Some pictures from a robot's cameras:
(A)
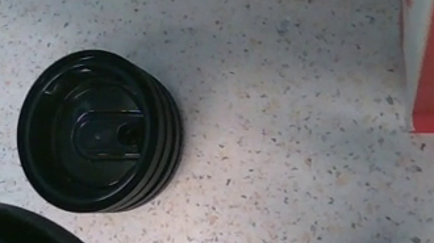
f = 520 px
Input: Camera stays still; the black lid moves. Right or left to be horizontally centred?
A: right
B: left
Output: A
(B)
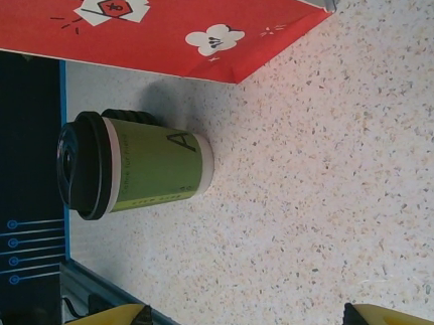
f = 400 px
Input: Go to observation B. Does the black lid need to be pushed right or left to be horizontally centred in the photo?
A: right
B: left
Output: A
